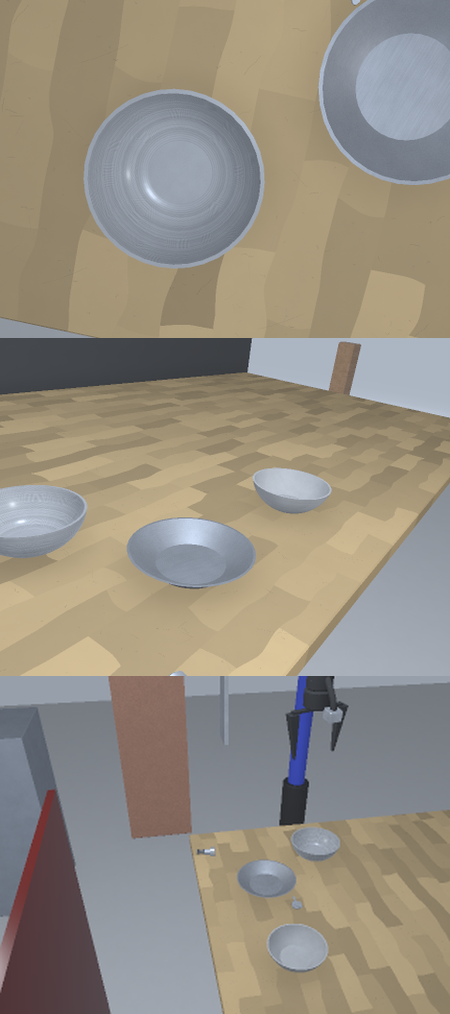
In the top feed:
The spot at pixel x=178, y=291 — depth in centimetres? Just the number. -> 42.4
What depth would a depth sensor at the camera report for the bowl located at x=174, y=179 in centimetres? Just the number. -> 40.7
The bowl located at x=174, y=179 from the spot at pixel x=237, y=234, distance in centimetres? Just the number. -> 7.4
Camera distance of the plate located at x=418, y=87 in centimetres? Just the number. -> 39.4
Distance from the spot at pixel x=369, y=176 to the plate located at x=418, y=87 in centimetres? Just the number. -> 7.9
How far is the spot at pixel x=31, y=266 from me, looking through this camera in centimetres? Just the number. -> 42.3
